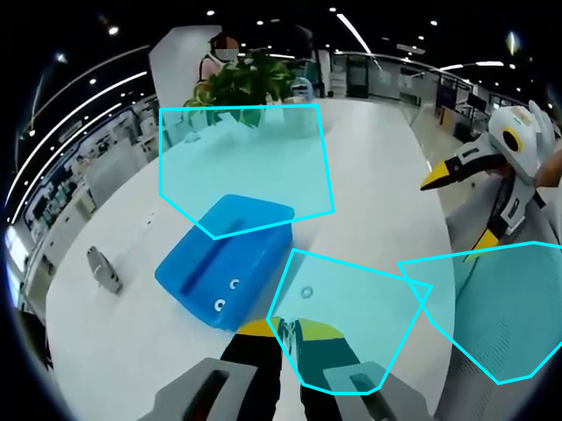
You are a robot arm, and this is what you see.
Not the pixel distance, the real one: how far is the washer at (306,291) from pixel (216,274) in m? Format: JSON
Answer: {"estimate_m": 0.125}
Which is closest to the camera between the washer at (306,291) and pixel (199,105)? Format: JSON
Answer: {"estimate": "washer at (306,291)"}
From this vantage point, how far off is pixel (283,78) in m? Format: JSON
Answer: {"estimate_m": 0.441}
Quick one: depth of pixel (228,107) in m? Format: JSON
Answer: {"estimate_m": 0.460}
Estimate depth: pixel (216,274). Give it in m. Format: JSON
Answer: {"estimate_m": 0.237}
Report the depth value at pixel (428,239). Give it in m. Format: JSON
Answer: {"estimate_m": 0.234}
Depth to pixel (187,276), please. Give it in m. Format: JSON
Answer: {"estimate_m": 0.229}
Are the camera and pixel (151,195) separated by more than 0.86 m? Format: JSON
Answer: {"estimate": false}
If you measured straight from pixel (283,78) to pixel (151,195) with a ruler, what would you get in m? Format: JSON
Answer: {"estimate_m": 0.544}
